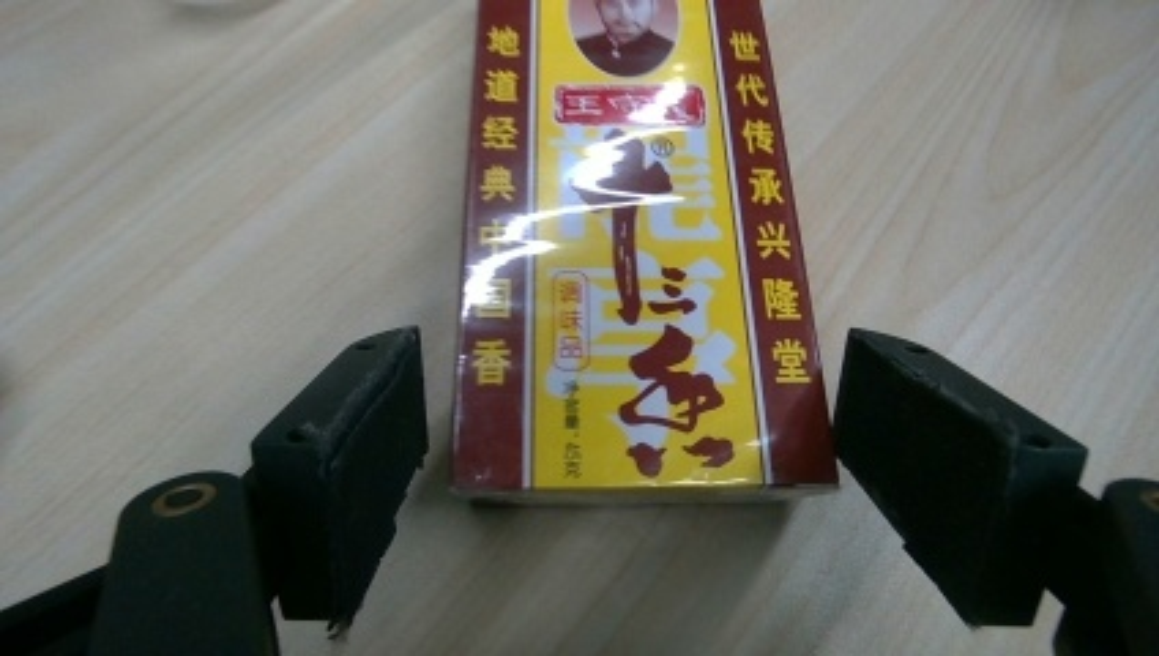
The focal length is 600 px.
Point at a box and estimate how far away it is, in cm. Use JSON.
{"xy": [641, 389], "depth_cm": 10.0}
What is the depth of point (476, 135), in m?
0.116
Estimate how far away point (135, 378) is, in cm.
11.6
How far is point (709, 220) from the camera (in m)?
0.111
